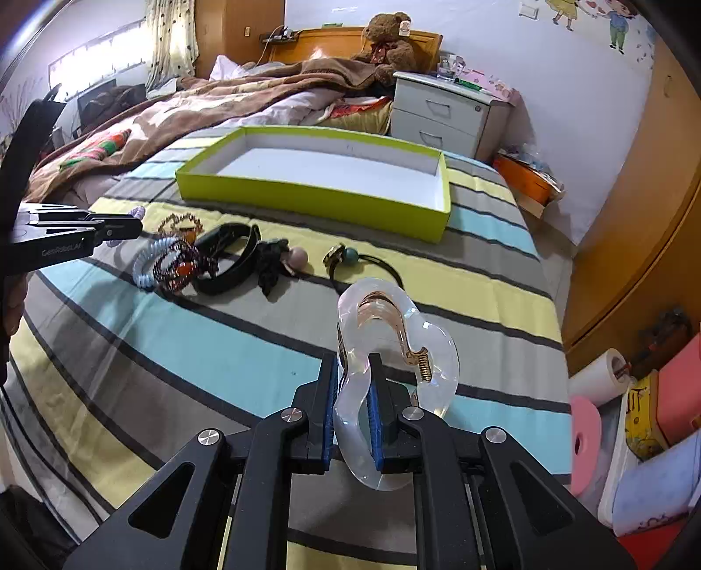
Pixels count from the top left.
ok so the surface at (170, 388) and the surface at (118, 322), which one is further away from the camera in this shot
the surface at (118, 322)

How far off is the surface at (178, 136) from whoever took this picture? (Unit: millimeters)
approx. 504 mm

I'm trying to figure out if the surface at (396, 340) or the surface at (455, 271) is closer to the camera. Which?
the surface at (396, 340)

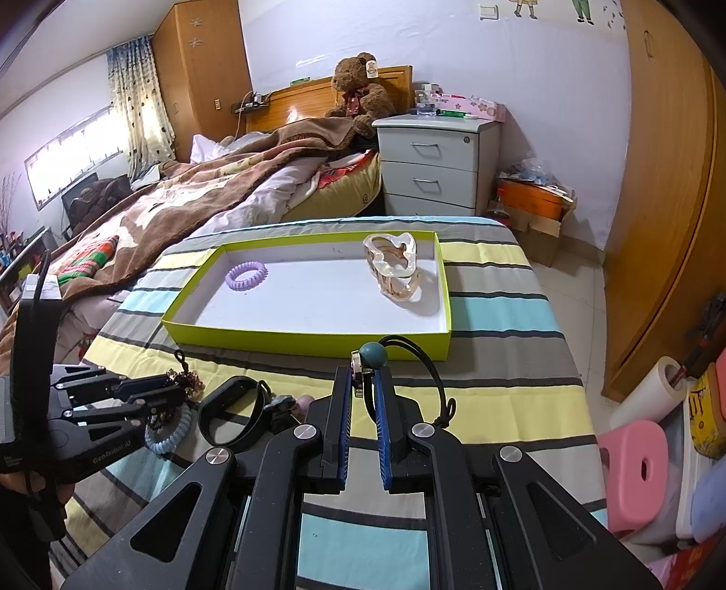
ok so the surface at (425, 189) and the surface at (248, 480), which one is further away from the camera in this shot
the surface at (425, 189)

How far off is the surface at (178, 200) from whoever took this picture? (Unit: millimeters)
approx. 912 mm

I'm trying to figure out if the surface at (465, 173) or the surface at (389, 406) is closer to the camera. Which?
the surface at (389, 406)

